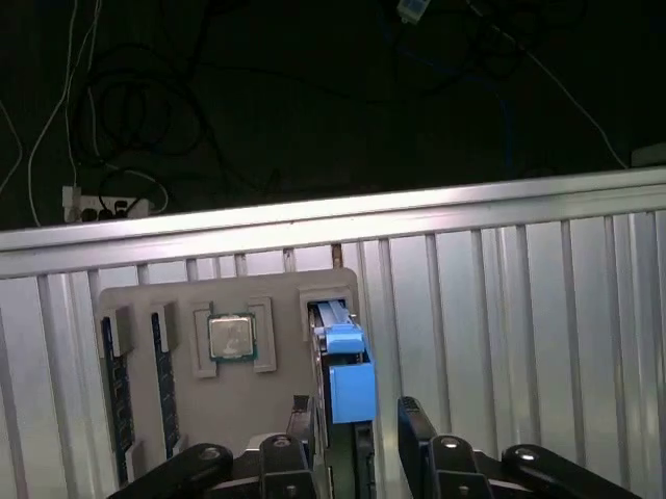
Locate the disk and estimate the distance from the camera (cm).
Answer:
[343, 359], 18.9 cm

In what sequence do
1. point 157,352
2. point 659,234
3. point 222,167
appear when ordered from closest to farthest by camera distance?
point 157,352, point 659,234, point 222,167

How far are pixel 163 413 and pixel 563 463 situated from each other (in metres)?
0.29

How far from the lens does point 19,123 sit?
3.692 feet

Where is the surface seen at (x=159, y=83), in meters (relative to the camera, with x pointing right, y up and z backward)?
(-0.480, 0.475, -1.131)

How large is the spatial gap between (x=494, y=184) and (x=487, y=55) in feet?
3.35

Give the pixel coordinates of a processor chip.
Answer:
[231, 335]

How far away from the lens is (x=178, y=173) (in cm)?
114.4

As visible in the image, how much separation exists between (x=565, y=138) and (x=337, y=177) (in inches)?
26.95

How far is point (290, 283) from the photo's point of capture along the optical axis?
33.8 centimetres

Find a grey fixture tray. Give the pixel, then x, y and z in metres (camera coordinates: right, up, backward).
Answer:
(276, 395), at (-0.047, -0.116, -0.339)

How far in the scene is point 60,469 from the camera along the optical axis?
338 mm

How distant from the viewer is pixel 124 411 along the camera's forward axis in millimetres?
321

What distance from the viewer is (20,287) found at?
329 mm

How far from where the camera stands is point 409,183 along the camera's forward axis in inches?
46.43

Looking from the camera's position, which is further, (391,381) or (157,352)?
(391,381)

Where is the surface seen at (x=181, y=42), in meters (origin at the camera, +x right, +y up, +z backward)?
(-0.418, 0.588, -1.126)

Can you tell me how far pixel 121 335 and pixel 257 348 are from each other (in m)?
0.10

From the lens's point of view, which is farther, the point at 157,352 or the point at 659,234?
the point at 659,234

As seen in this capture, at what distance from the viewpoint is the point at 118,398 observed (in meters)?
0.31
